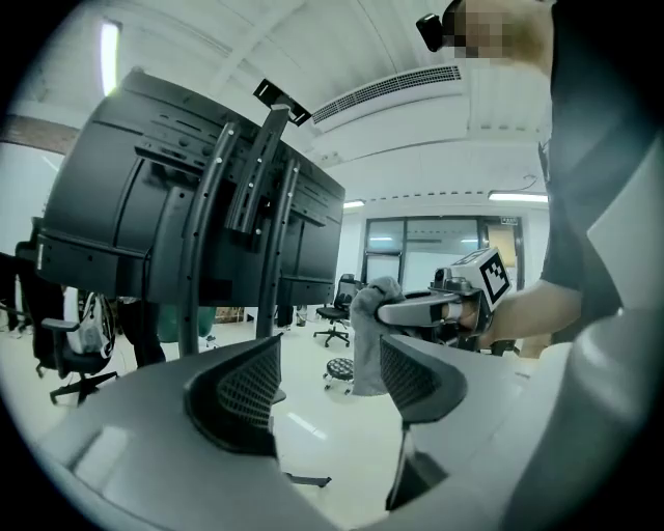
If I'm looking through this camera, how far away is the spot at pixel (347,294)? approx. 2.894 m
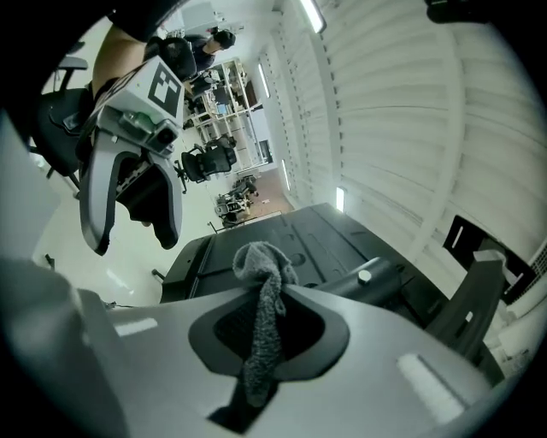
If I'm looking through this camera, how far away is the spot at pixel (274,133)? approx. 4.256 m
